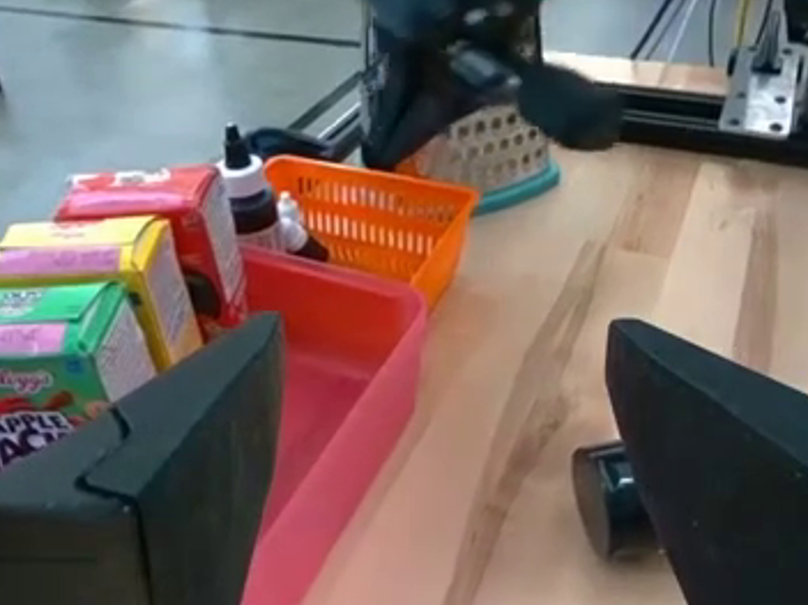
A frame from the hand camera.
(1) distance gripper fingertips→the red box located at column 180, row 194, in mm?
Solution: 265mm.
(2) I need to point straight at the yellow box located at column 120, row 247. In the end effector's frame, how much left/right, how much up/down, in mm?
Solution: 119mm left, 63mm down.
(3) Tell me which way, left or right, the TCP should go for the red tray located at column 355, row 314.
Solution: Left.
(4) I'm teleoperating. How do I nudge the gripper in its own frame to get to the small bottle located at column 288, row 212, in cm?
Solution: 7.0cm left, 10.7cm down, 35.5cm forward.
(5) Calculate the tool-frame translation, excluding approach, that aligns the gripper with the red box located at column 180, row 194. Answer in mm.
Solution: 105mm left, 55mm down.
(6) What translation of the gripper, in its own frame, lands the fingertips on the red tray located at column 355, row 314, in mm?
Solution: 24mm left, 127mm down, 255mm forward.
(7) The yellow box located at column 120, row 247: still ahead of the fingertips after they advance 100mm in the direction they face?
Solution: Yes.
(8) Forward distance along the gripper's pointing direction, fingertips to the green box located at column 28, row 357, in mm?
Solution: 137mm.
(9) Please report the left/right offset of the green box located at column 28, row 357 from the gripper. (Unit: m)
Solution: 0.137m left.
